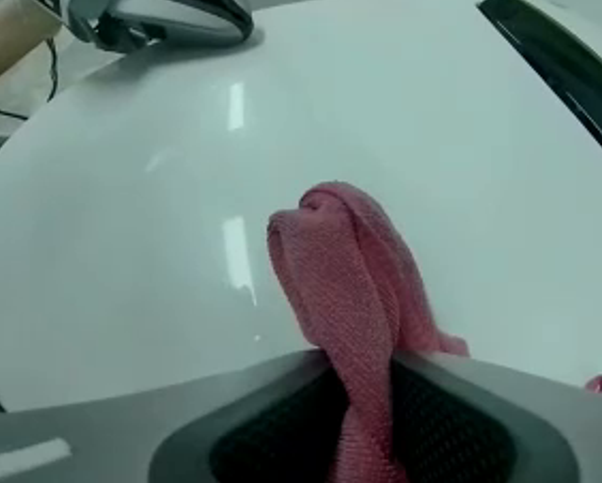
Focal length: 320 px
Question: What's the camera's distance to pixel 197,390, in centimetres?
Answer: 8.3cm.

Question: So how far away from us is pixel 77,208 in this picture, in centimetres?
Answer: 18.1cm.

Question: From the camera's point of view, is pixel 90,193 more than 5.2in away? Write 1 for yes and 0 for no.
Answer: 1

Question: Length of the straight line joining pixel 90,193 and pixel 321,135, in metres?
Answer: 0.143m.

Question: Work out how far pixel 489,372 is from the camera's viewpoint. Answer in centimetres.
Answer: 7.9cm.

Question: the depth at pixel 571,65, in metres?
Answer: 0.168m.

